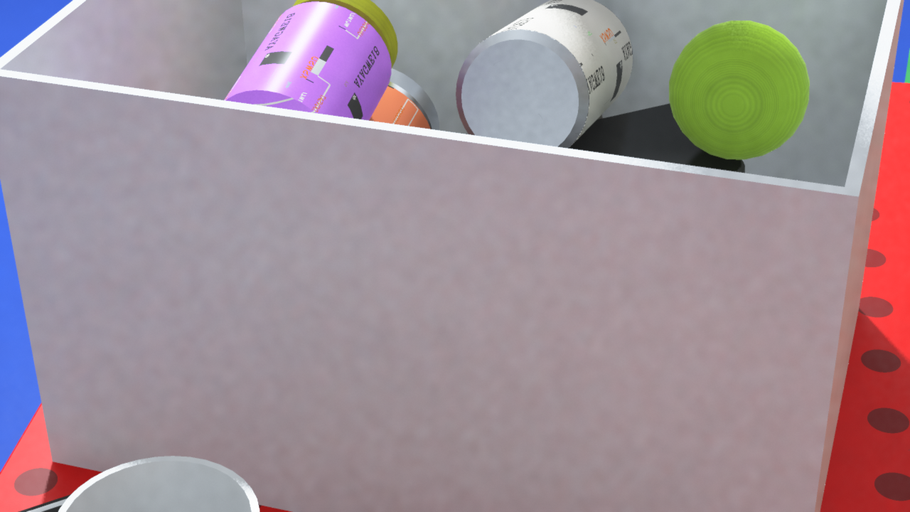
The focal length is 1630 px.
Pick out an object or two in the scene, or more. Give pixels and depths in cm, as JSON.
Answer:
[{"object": "can", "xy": [545, 75], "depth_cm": 77.0}]

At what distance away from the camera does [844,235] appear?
62.7 cm

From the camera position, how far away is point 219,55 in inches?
36.95

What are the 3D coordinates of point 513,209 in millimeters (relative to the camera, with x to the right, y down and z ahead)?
(24, -19, 668)

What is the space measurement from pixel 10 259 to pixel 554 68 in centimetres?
203.9

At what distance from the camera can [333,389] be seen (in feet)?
2.458

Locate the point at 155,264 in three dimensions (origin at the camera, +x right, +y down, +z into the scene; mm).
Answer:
(-137, 4, 743)

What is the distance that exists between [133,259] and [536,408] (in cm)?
19.7

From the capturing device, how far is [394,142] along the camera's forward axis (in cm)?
66.8

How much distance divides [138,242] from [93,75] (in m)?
0.109

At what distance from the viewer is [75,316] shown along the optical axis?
30.53 inches

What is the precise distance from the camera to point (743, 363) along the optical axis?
672mm

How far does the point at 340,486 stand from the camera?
78.0 centimetres

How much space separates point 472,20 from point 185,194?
0.260 meters

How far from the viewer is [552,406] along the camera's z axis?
2.345ft

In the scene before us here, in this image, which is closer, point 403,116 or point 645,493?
point 645,493

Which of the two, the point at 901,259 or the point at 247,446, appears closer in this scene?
the point at 247,446
